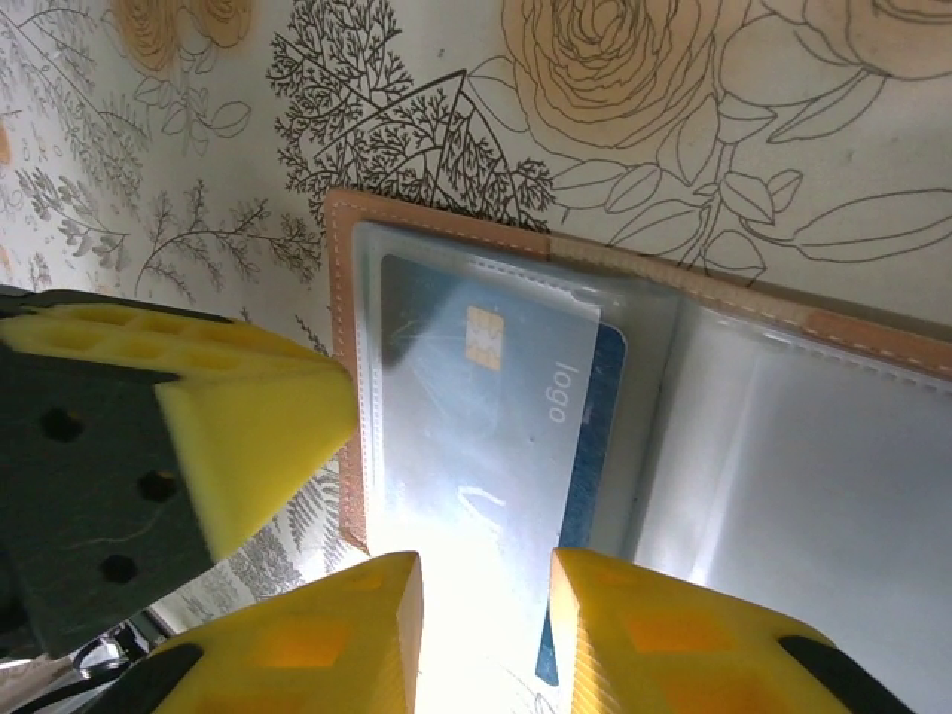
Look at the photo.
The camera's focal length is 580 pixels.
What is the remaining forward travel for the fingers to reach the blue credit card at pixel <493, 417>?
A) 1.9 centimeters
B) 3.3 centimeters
B)
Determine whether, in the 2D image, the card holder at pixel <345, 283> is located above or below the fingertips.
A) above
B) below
A)
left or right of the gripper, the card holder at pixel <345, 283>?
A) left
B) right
A)
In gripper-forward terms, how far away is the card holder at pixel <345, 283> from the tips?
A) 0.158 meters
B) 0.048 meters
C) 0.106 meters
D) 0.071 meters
D)
